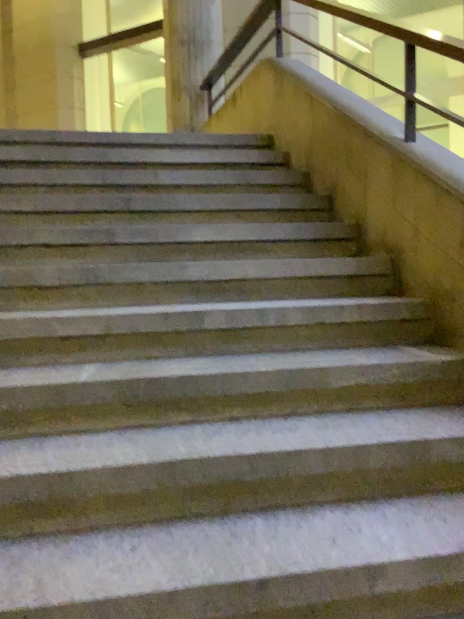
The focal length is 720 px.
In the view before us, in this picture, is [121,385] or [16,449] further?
[121,385]

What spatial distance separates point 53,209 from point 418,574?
2154mm

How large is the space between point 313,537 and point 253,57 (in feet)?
12.5

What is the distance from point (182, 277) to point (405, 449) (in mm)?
1130

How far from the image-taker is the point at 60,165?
3.59 meters

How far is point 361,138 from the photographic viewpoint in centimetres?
308

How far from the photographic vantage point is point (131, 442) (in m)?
1.72

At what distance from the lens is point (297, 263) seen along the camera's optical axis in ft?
9.19

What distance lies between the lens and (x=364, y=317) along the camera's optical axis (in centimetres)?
257

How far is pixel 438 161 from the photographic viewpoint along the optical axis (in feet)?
8.80

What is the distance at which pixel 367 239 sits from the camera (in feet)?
9.89

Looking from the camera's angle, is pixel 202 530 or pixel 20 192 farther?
pixel 20 192

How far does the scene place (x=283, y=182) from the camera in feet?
12.2

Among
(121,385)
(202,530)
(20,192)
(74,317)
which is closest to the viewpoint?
(202,530)

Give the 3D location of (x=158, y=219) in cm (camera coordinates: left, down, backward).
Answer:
(32, -39, -309)

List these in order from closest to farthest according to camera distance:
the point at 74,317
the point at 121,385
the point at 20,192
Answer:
the point at 121,385 → the point at 74,317 → the point at 20,192

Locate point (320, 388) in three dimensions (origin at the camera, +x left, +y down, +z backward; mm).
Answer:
(-264, 235, -2143)

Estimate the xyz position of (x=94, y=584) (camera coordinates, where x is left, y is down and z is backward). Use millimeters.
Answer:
(257, 512, -1352)

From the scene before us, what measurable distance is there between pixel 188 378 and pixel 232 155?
7.22ft

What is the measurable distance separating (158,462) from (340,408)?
2.12ft

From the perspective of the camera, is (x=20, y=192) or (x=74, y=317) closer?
(x=74, y=317)

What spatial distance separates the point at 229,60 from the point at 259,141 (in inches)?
39.7

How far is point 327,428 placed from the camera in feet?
6.02
